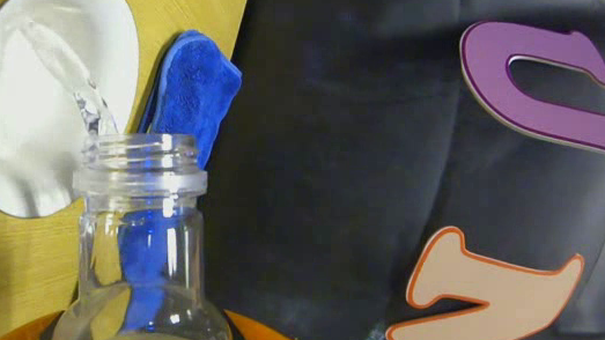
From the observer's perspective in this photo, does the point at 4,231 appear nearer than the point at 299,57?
Yes

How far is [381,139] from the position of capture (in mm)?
508

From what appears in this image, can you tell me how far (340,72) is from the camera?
0.513 m

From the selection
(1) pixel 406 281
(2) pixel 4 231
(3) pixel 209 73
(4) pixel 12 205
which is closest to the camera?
(4) pixel 12 205

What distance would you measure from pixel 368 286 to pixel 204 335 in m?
0.418

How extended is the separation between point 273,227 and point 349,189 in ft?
0.387

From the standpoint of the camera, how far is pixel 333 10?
0.516 meters

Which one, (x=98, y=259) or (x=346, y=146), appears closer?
(x=98, y=259)

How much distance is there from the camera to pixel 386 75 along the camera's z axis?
502 mm

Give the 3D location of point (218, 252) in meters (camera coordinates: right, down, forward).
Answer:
(-0.114, 0.133, 0.506)

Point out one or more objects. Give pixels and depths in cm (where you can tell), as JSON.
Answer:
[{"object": "blue cloth", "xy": [191, 86], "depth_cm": 31.9}, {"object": "teacup", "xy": [36, 108]}]

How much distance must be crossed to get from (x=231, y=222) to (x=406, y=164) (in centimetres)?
25.8

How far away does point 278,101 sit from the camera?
524 mm

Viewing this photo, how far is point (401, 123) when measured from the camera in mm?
507

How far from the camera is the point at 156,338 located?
92mm

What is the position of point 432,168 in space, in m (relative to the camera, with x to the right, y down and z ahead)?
(0.184, 0.000, 0.497)

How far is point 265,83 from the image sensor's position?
52.7 centimetres

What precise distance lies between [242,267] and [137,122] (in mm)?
303
